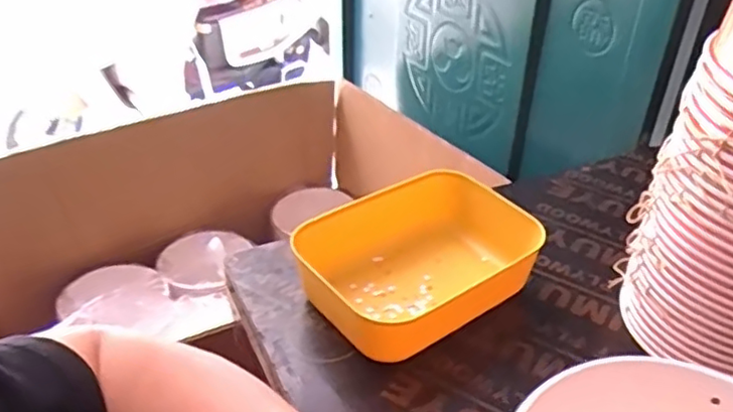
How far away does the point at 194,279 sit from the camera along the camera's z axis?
1.137 m

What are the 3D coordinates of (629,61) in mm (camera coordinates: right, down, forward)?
(313, -170, 769)

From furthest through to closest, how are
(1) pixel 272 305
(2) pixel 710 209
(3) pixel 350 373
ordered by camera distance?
(1) pixel 272 305, (3) pixel 350 373, (2) pixel 710 209

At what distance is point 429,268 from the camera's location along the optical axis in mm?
585

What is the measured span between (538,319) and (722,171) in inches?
7.59

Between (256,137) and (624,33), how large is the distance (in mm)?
695

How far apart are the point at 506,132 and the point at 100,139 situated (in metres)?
0.640

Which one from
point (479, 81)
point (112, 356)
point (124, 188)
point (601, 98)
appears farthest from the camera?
point (124, 188)

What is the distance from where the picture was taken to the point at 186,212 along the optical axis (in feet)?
4.023

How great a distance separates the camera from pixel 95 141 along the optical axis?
1.077 m

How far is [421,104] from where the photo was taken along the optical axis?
117.4 centimetres

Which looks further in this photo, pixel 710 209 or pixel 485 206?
pixel 485 206

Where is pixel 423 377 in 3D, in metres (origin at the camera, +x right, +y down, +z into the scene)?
(0.043, 0.128, 0.478)

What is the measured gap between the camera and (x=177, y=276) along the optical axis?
1.138 m

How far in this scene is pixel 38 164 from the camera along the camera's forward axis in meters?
1.041

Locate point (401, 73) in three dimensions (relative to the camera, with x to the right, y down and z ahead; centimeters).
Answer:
(6.4, -23.7, 119.4)

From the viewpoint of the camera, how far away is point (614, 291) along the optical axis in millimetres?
556

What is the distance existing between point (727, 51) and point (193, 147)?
92.8 cm

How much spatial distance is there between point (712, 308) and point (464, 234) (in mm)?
228

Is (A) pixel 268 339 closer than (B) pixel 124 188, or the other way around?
(A) pixel 268 339

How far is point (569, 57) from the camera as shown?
86.7cm

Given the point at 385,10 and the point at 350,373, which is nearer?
the point at 350,373

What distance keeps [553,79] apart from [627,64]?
137mm
